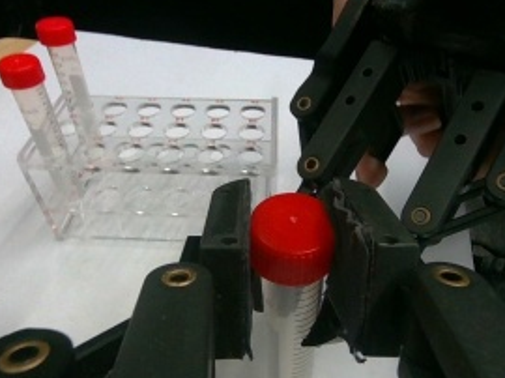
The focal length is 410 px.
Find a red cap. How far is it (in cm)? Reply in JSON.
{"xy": [292, 240], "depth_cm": 8.5}
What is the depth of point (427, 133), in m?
0.185
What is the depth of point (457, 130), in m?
0.111
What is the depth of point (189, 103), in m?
0.287
